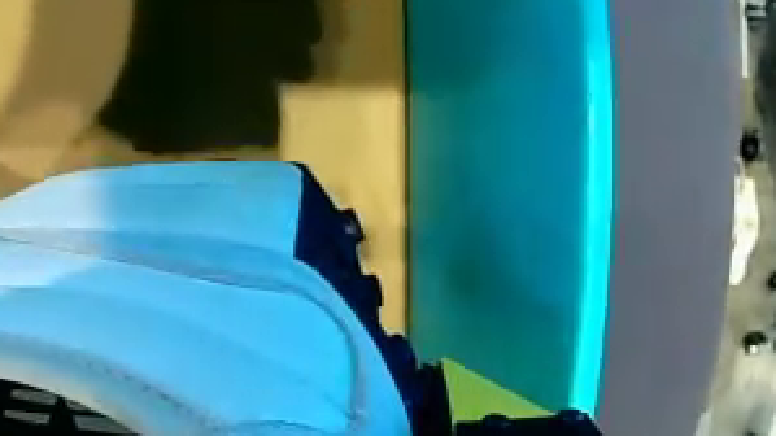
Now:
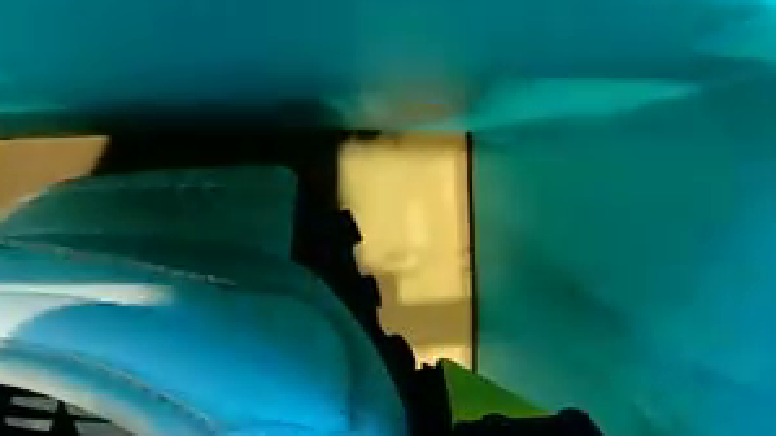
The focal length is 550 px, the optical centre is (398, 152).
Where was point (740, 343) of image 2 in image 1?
[531, 8]
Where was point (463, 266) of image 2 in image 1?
[398, 68]
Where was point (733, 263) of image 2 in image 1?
out of view
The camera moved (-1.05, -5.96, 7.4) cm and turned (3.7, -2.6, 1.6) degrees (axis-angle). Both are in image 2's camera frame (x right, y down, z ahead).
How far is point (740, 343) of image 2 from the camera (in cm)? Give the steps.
Same point in image 1: (531, 8)
Lens distortion: too large to triangulate
Depth ≈ 6.8 cm
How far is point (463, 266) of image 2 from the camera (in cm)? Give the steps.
Same point in image 1: (398, 68)
Lens distortion: small
Without the rotation = (398, 68) rotated by (-3.7, 2.6, -1.6) degrees = (421, 104)
Disparity in y = 104 − 266 = -162 px
Pixels from centre = 104 − 152 = -48 px
Depth = (focal length × move down − pixels from centre × move ahead) / disparity = (550 × (-5.96) − (-48) × 7.4) / (-162) = (-3278 − (-355.2)) / (-162) = -2922.8 / (-162) = 18.0 cm
